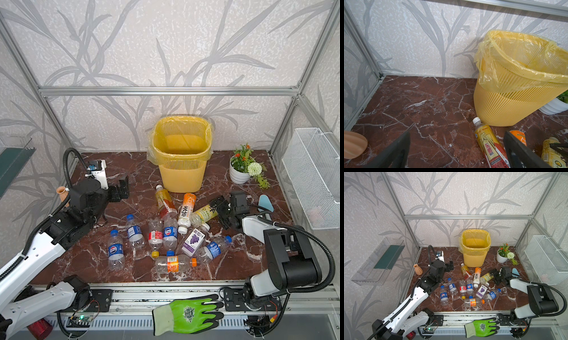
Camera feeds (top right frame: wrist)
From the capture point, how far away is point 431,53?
52.8 cm

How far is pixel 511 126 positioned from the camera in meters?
0.432

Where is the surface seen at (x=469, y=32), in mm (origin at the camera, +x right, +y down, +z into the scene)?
(66, -239, 469)

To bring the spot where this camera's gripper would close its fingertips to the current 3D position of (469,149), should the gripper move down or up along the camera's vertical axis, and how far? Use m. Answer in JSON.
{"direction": "down", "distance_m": 0.179}

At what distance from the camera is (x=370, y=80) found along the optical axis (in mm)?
539

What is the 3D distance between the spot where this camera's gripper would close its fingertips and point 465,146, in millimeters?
315

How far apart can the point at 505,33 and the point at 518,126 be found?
0.386 meters

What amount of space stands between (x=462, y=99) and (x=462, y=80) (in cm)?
14.7

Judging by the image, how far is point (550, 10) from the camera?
407mm

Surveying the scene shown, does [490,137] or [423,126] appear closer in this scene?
[490,137]

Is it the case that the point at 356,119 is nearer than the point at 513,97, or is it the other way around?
the point at 513,97

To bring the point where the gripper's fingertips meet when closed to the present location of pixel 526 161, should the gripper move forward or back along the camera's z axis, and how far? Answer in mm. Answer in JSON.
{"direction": "back", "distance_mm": 30}

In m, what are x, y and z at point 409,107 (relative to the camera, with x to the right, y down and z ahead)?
(-0.216, 0.100, 0.440)

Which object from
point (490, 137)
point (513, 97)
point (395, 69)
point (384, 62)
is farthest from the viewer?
point (395, 69)

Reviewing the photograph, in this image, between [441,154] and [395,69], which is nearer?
[441,154]

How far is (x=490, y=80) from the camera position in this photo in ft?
0.837

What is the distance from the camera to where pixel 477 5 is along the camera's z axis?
0.398 meters

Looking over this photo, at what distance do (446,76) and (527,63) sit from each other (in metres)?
0.437

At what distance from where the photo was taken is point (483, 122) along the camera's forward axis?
0.424m

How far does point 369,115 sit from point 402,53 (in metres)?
0.311

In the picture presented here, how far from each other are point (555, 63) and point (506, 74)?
0.226 metres

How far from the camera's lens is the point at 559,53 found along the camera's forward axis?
303mm

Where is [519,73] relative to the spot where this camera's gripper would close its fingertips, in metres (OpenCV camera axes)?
(0.142, -0.072, 0.114)

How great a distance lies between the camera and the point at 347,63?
41.1 centimetres

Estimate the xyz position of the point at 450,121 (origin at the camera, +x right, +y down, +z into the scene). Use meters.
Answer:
(-0.022, 0.155, 0.415)

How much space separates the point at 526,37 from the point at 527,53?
0.215 ft

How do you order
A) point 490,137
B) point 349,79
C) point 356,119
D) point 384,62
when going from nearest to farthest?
1. point 490,137
2. point 356,119
3. point 349,79
4. point 384,62
